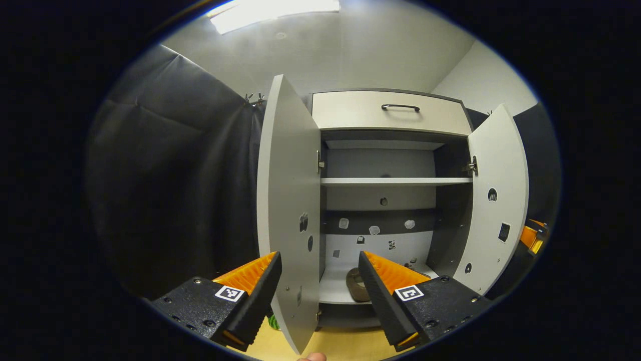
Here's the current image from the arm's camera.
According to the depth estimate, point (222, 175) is 26 inches from the camera.
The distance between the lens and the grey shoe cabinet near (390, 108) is 16 inches.
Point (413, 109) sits 15 inches from the camera.
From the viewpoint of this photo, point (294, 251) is 9 inches away.
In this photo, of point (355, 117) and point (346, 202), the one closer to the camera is point (355, 117).
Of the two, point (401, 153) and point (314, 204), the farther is point (401, 153).
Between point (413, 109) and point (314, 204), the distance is 17 inches.
